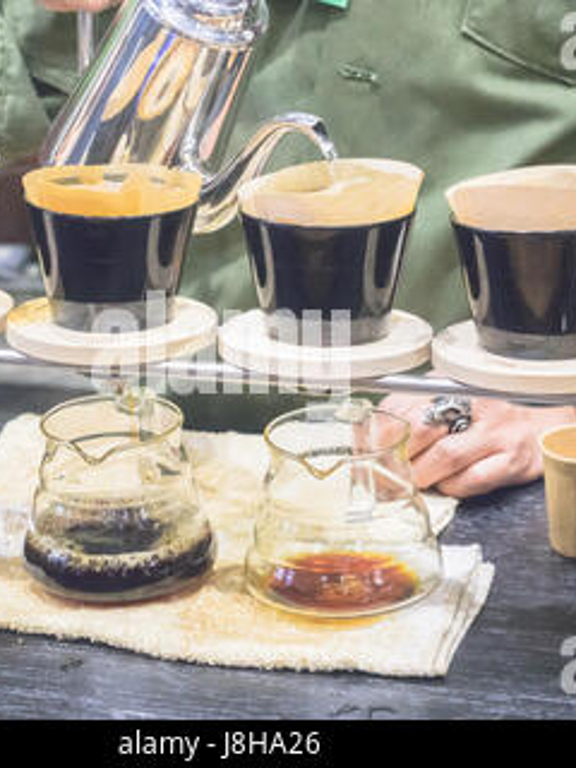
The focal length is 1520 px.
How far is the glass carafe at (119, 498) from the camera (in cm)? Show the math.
Opposite edges: (119, 393), (119, 603)
True span: about 18.0 cm
Apparent span = 603 - 393 = 210 px
Depth = focal length * true span / apparent span = 1520 * 18.0 / 210 = 130.3 cm
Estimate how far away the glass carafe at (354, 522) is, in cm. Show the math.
Opposite edges: (342, 401), (342, 617)
True span: about 18.3 cm
Apparent span = 617 - 401 = 216 px
Depth = focal length * true span / apparent span = 1520 * 18.3 / 216 = 128.8 cm
